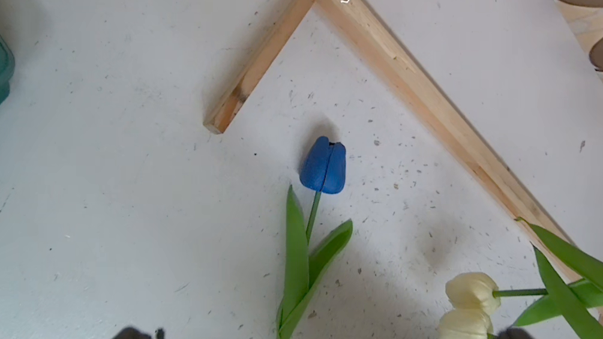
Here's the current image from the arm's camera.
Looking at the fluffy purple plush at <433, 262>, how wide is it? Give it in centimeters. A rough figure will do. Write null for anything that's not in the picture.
null
